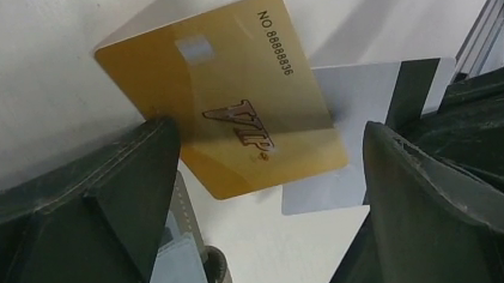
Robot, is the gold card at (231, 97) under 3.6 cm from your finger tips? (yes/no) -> Yes
